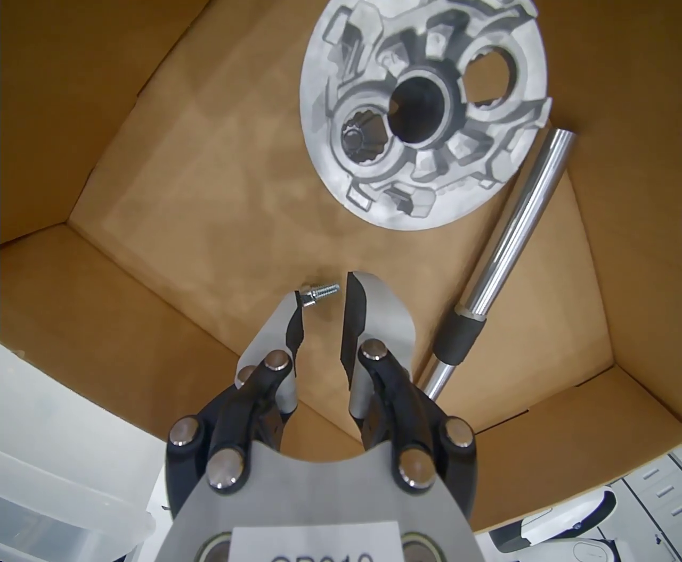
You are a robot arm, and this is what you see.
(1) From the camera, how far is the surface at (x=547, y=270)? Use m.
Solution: The surface at (x=547, y=270) has a depth from the camera of 0.135 metres.
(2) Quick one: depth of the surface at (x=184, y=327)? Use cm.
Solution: The surface at (x=184, y=327) lies at roughly 14.4 centimetres from the camera.
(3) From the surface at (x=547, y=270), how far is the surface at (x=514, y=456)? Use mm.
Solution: The direct distance between the surface at (x=547, y=270) and the surface at (x=514, y=456) works out to 156 millimetres.
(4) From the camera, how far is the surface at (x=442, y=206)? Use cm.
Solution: Measured from the camera, the surface at (x=442, y=206) is 6.8 centimetres away.
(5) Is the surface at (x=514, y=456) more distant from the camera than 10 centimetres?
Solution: Yes.
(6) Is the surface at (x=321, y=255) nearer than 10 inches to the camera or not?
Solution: Yes.
